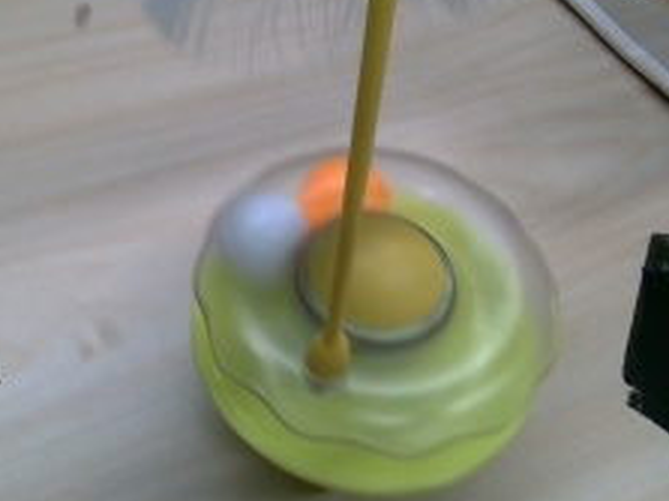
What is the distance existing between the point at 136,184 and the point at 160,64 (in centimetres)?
6.1

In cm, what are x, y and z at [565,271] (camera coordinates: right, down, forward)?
(7.7, 0.7, 23.3)

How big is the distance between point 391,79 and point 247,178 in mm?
78

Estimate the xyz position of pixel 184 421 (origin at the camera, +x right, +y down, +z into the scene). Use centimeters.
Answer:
(-4.4, 5.0, 18.8)

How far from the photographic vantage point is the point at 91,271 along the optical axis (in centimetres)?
20.6

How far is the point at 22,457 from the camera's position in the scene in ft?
0.575

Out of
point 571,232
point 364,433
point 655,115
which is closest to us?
point 364,433

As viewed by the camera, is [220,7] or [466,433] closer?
[466,433]

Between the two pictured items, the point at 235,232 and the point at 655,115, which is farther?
the point at 655,115

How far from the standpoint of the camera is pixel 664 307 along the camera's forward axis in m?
0.090

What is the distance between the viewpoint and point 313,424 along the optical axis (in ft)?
0.476

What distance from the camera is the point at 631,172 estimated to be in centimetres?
26.0

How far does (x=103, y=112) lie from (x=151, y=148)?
0.026 meters

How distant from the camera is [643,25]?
11.79 inches

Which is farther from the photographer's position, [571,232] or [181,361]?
[571,232]

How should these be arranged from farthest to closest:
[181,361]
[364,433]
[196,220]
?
[196,220], [181,361], [364,433]

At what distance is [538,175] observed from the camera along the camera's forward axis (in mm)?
253

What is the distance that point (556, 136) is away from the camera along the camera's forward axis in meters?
0.265

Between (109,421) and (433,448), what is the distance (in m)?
0.094

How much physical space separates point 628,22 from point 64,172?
24.9 centimetres

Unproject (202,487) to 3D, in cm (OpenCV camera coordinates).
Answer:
(-3.7, 6.6, 18.0)

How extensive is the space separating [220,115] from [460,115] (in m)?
0.095

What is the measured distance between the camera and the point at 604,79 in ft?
0.934
